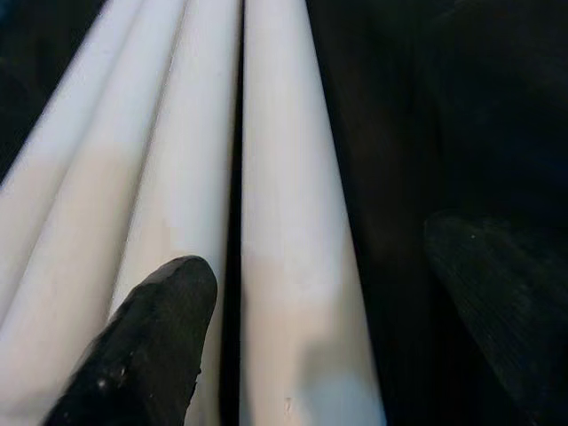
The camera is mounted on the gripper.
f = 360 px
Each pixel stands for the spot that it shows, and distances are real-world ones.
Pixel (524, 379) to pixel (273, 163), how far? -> approx. 101 mm
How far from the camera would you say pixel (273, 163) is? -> approx. 139 mm
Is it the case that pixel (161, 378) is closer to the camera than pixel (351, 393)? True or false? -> true
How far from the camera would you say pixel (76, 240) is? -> approx. 124 mm
